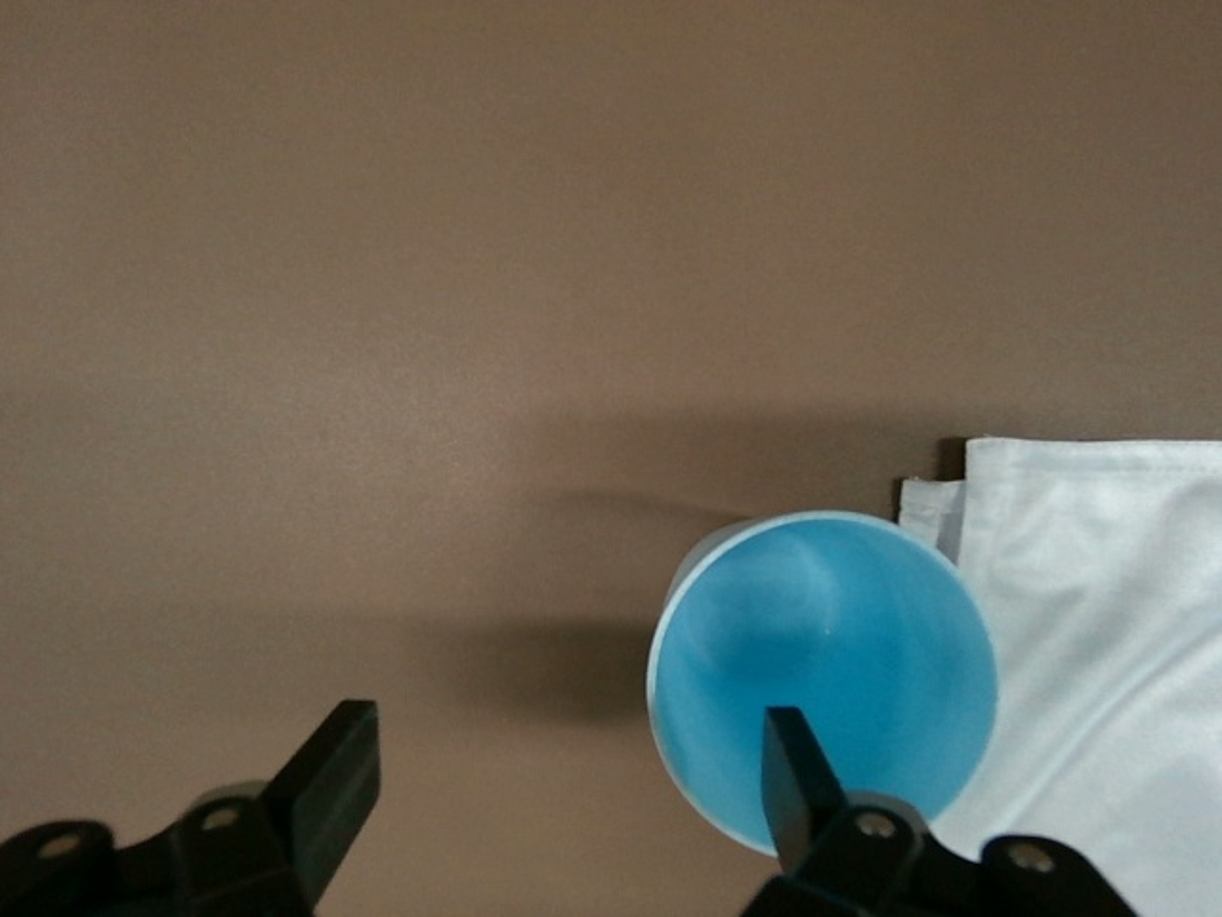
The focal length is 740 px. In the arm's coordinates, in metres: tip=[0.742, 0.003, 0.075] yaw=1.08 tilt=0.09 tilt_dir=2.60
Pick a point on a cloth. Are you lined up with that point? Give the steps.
Cloth: at (1083, 545)
Where the gripper would land: (585, 659)
Gap right in the picture ~ 0.160 m
Gap up in the picture ~ 0.033 m
Picture right, in the arm's axes = (cos(yaw), sin(yaw)) = (cos(1.08), sin(1.08)) = (0.471, 0.882)
Picture up, in the arm's axes = (-sin(yaw), cos(yaw)) = (-0.882, 0.471)
Move = gap right * picture right + gap up * picture up = 0.160 * (0.471, 0.882) + 0.033 * (-0.882, 0.471) = (0.046, 0.157) m
Target = tip + move = (0.742, 0.003) + (0.046, 0.157) = (0.788, 0.160) m
Length of the move = sqrt(0.046**2 + 0.157**2) = 0.164 m
Lined up (within 0.02 m)? 0.164 >= 0.02, so no
